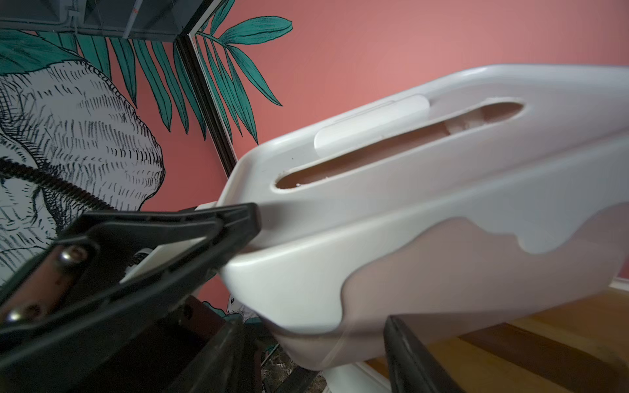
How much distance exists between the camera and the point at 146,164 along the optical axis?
21.09 inches

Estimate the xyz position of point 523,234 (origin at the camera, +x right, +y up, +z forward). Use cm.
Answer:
(8.8, -1.3, 9.1)

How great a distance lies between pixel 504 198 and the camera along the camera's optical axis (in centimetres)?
8.4

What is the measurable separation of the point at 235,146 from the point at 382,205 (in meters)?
0.64

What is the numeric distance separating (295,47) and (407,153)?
417mm

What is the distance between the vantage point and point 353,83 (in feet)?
1.31

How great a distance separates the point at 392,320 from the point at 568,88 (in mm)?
163

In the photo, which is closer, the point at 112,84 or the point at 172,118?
the point at 112,84

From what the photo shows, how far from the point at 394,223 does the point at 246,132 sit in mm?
599

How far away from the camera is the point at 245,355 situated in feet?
0.40

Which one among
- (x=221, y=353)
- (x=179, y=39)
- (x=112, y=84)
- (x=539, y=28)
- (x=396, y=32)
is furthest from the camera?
(x=179, y=39)

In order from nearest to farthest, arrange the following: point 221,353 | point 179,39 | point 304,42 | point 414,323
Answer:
1. point 221,353
2. point 414,323
3. point 304,42
4. point 179,39

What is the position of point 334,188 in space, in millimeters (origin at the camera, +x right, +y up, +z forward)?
(13, 7, 120)

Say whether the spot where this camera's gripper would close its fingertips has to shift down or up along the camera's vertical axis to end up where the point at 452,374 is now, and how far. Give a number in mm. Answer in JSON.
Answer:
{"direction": "down", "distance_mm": 52}

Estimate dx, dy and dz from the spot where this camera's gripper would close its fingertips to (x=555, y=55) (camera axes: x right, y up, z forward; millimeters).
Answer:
(271, 203, 150)

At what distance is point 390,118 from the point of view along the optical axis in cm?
17.1

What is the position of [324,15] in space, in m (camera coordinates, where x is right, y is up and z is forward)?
(0.023, 0.304, 0.384)

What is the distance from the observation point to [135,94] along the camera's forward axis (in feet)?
1.70

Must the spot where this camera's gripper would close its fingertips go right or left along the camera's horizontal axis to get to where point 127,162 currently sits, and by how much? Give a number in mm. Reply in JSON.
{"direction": "left", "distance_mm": 427}

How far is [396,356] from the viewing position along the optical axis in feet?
0.26

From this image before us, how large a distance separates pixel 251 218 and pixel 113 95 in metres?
0.62

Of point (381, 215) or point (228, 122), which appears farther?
point (228, 122)

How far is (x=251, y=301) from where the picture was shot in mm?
98

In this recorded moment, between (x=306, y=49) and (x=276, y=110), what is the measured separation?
0.14 metres

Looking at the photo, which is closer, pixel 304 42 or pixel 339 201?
pixel 339 201

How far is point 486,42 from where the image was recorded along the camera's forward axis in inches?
10.85

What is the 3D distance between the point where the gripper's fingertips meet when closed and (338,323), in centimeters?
1.6
